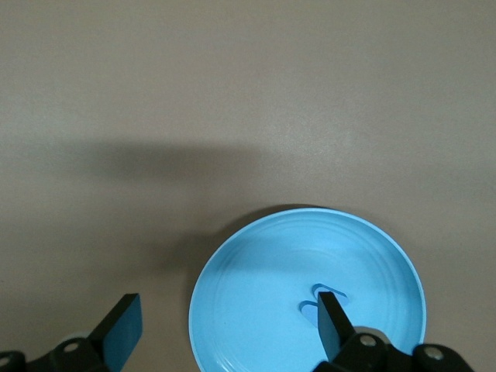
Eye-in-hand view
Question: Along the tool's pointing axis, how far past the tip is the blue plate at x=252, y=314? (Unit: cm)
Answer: 9.5

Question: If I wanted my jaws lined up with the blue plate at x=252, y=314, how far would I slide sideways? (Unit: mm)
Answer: right by 14

